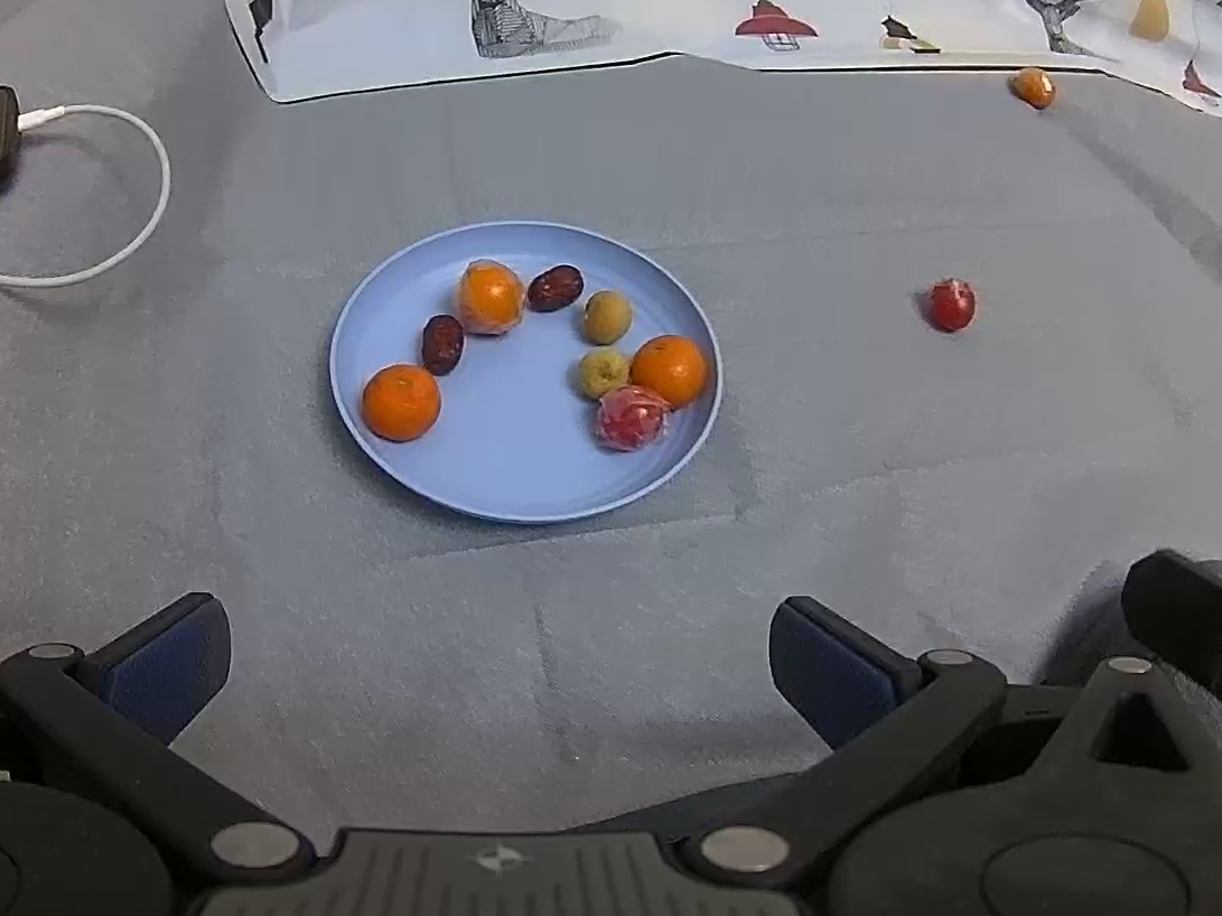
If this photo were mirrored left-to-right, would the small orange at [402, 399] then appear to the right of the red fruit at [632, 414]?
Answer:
yes
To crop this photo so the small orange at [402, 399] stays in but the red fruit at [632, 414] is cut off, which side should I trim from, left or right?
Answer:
right
